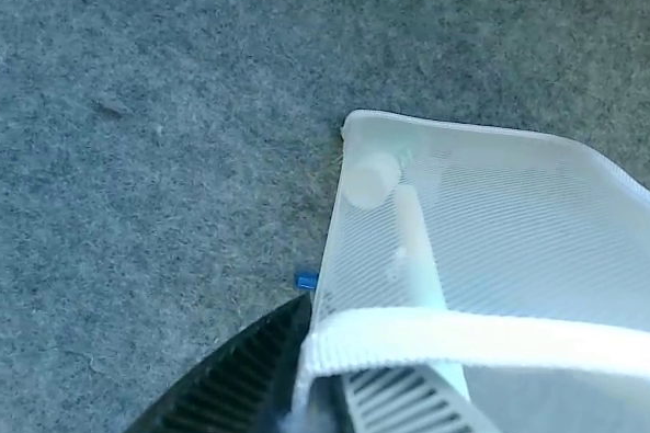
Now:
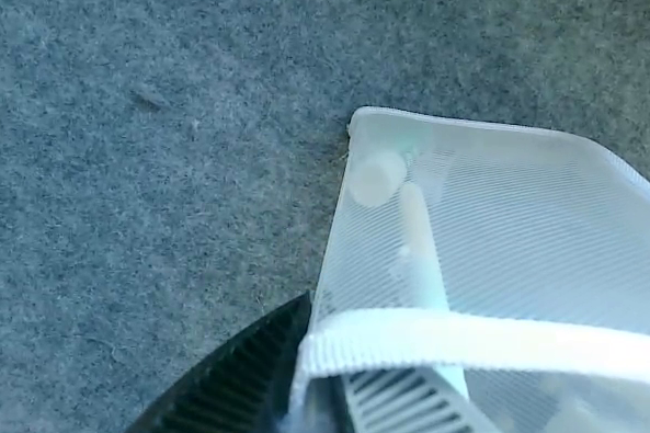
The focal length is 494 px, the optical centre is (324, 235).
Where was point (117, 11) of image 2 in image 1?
[74, 21]
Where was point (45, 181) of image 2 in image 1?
[12, 196]
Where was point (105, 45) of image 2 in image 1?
[64, 56]
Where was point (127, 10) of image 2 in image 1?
[83, 20]
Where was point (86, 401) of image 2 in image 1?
[68, 414]
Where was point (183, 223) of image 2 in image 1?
[153, 229]
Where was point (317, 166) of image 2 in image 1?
[284, 163]
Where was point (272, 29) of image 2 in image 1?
[230, 29]
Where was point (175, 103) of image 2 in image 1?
[138, 110]
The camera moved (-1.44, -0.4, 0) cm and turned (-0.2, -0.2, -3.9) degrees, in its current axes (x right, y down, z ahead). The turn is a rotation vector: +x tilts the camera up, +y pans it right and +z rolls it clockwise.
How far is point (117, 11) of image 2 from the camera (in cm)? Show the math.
In image 1: (74, 21)
Lens distortion: small
Without the rotation = (74, 21) rotated by (0.2, 0.2, 3.9) degrees = (91, 3)
Parallax in x = 91 - 117 = -26 px
Pixels from centre = 91 - 324 = -233 px
Depth = (focal length * move right - pixels from centre * move ahead) / parallax = (494 * (-1.44) - (-233) * 0) / (-26) = (-711.36 - 0) / (-26) = -711.36 / (-26) = 27.4 cm
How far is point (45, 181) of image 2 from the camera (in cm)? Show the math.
In image 1: (12, 196)
Lens distortion: small
Without the rotation = (12, 196) rotated by (0.2, 0.2, 3.9) degrees = (18, 173)
Parallax in x = 18 - 45 = -27 px
Pixels from centre = 18 - 324 = -306 px
Depth = (focal length * move right - pixels from centre * move ahead) / parallax = (494 * (-1.44) - (-306) * 0) / (-27) = (-711.36 - 0) / (-27) = -711.36 / (-27) = 26.3 cm
